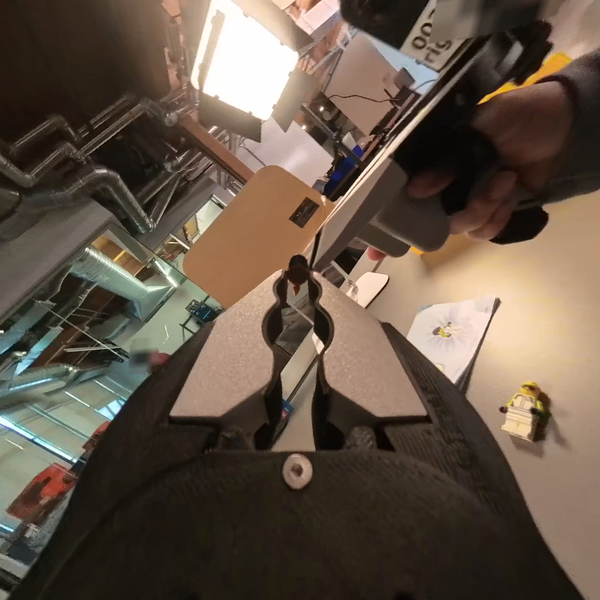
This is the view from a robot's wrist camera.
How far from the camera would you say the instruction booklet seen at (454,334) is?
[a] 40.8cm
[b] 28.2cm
b
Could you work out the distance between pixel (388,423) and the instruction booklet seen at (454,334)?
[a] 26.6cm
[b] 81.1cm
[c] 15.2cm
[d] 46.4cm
a
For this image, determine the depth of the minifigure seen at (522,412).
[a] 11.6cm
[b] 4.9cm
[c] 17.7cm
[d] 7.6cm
c
